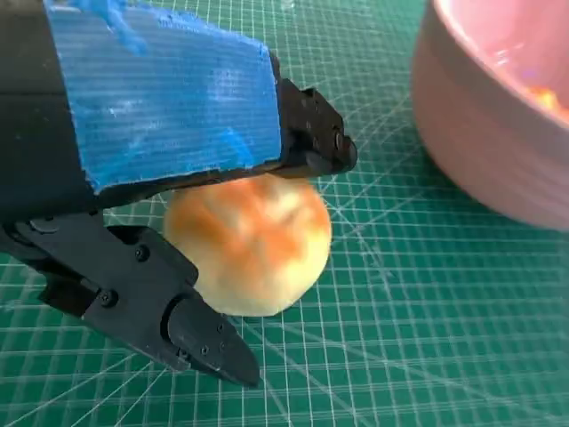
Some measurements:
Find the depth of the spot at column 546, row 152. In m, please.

0.145 m

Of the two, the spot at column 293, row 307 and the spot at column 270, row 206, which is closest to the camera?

The spot at column 270, row 206

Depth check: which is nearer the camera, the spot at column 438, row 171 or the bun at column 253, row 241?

The bun at column 253, row 241

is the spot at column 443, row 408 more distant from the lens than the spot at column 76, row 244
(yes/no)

Yes

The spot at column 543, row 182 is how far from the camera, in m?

0.158 m

